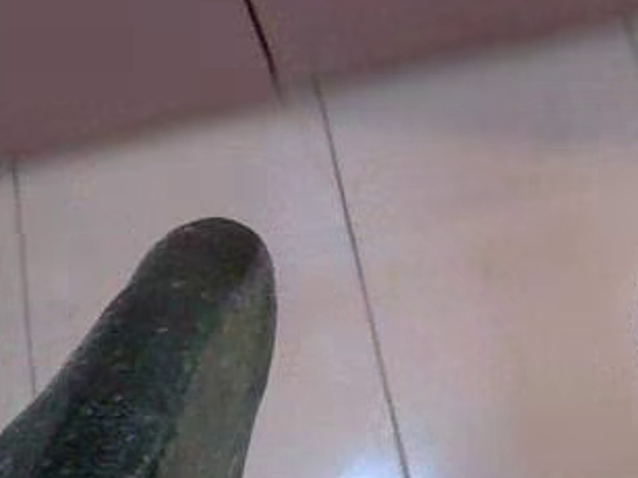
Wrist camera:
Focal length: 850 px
Checking the spot at (129,367) against the spot at (11,212), the one with less depth is the spot at (129,367).
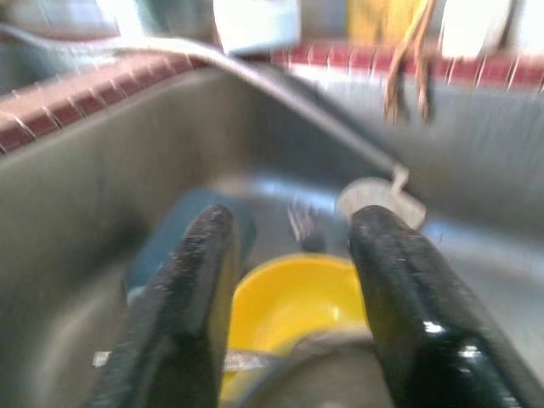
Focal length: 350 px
Checking the spot at (55,16) against the yellow bowl seen at (293,293), the one with less depth is the yellow bowl seen at (293,293).
